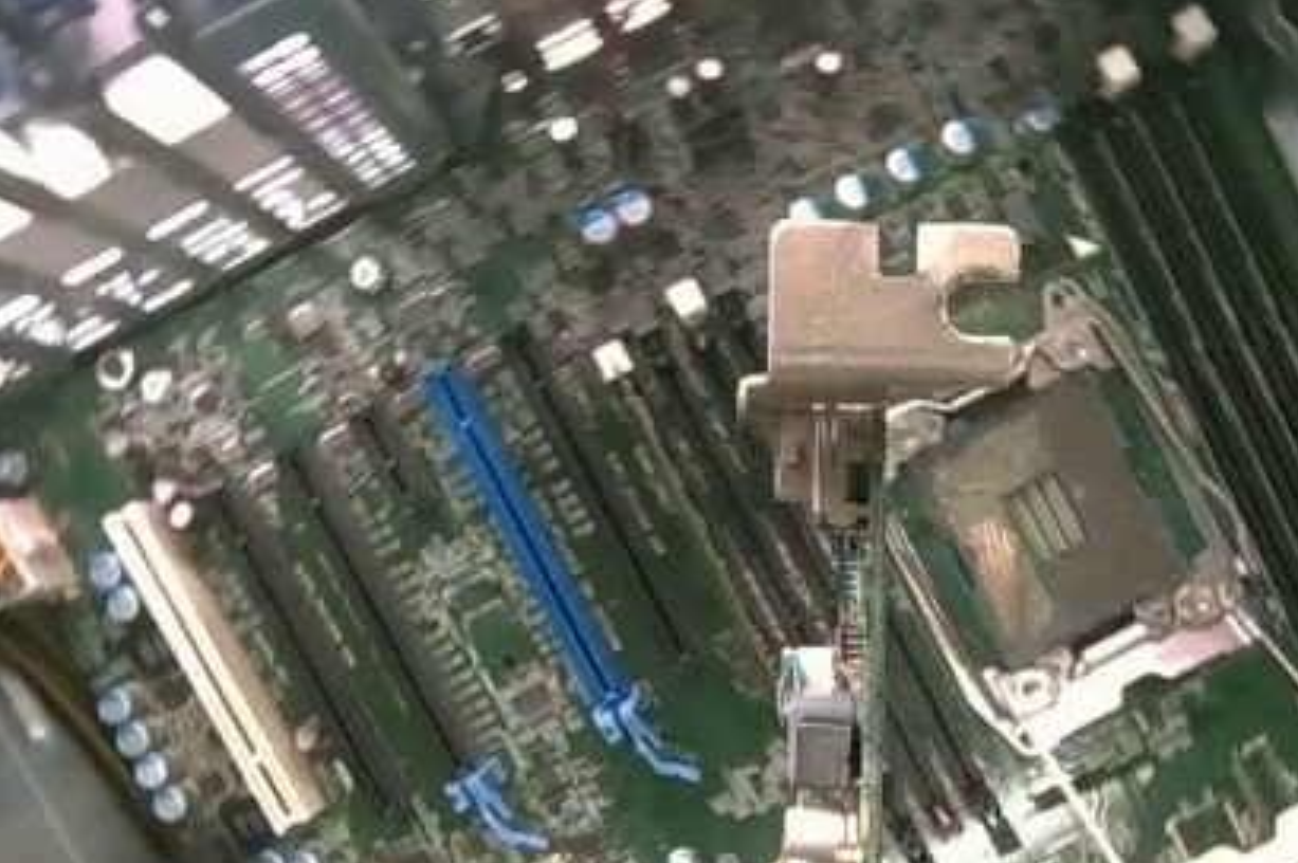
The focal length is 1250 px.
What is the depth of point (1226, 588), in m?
0.309
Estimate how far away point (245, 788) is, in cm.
31.1
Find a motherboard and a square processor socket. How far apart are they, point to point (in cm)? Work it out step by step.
Motherboard: pixel (449, 569), depth ~ 30.7 cm
Square processor socket: pixel (1042, 506), depth ~ 31.0 cm
Gap across the image ~ 14.7 cm
Depth gap = 31.0 - 30.7 = 0.3 cm
Straight-line distance = sqrt(gap across the image**2 + depth gap**2) = sqrt(14.7**2 + 0.3**2) = 14.7 cm
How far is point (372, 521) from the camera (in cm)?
30.6
